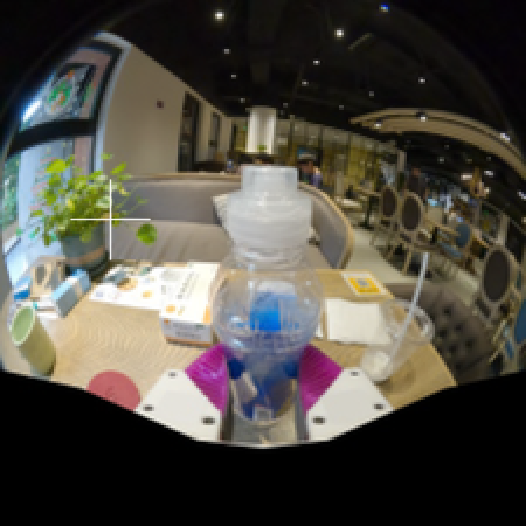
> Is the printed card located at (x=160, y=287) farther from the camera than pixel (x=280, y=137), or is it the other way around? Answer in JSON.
{"value": "pixel (x=280, y=137)"}
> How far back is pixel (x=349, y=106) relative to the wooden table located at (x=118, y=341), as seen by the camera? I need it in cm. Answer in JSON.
{"value_cm": 361.5}
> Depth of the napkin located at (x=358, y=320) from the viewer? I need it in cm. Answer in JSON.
{"value_cm": 35.8}
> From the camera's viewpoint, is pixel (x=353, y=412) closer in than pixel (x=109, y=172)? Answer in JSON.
{"value": true}
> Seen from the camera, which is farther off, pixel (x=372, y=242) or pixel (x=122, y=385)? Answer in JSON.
{"value": "pixel (x=372, y=242)"}
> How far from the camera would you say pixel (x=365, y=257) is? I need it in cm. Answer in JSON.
{"value_cm": 245.9}
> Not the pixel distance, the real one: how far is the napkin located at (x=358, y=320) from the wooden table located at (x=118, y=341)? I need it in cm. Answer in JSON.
{"value_cm": 42.8}
